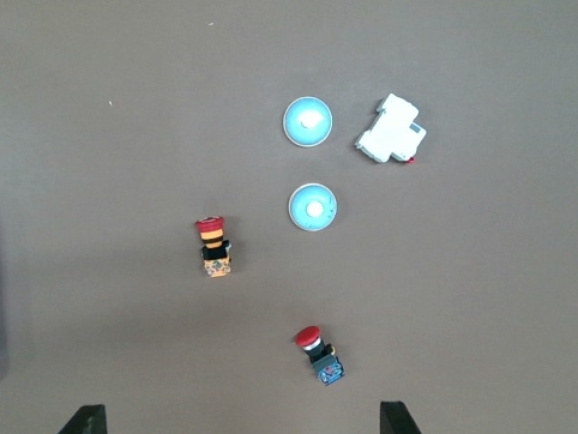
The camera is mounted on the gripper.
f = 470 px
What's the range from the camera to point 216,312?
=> 64.6 centimeters.
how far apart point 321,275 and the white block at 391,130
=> 21.4 centimeters.
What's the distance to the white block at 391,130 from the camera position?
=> 59.5 centimeters.
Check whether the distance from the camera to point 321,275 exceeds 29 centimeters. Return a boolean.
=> True
